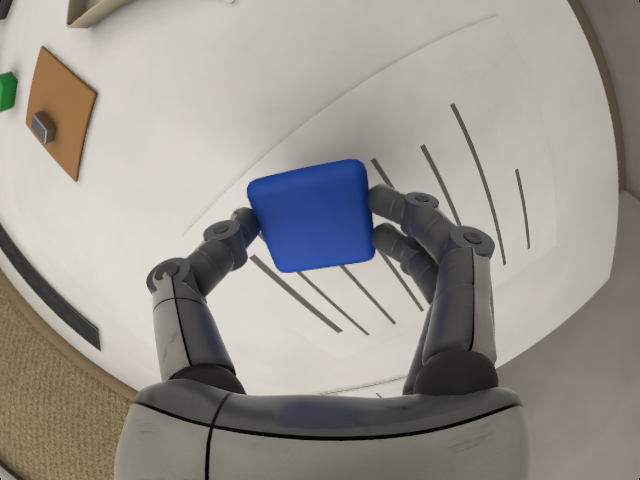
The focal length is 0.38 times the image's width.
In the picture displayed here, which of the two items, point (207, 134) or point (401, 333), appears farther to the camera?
point (401, 333)

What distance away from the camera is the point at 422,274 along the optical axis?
9.8cm

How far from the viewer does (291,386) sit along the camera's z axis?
41.8cm

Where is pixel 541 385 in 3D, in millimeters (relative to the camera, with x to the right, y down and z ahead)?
(1354, 889, 819)

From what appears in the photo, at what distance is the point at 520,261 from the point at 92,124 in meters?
0.510

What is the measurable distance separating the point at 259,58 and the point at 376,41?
8.3 cm

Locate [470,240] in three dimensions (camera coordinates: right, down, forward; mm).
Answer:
(50, 0, 69)

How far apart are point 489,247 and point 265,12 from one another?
194mm

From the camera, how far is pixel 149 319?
32.0cm

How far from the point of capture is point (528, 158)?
0.514 ft

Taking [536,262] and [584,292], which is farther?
[584,292]

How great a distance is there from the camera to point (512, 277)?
0.791 feet

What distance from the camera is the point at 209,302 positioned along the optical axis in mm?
278

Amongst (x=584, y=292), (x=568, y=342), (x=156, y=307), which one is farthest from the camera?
(x=568, y=342)

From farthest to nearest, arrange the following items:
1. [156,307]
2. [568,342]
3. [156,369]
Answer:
[568,342]
[156,369]
[156,307]

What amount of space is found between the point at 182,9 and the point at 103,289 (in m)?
0.422

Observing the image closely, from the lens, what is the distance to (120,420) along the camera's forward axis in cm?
55.7

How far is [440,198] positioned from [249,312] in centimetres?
24.9

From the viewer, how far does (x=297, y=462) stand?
0.067ft

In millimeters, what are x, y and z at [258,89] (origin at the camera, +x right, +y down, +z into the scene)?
(-45, -109, 147)

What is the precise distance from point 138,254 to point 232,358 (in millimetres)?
235

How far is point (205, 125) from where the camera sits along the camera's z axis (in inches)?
6.34
